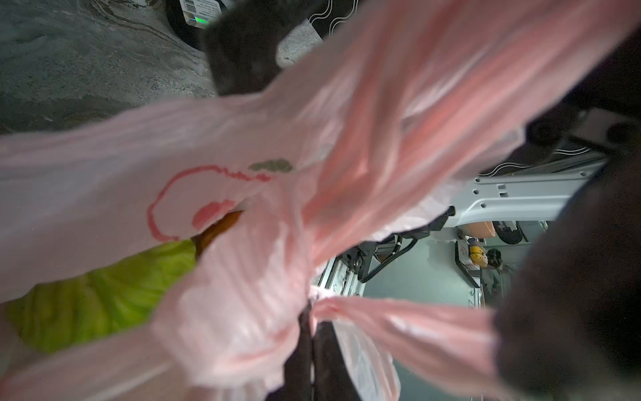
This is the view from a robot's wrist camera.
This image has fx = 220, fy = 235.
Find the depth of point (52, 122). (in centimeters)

19.6 centimeters

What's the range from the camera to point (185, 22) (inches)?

10.9 inches

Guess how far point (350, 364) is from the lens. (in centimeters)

10.9 centimeters

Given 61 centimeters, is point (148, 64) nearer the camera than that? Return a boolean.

true

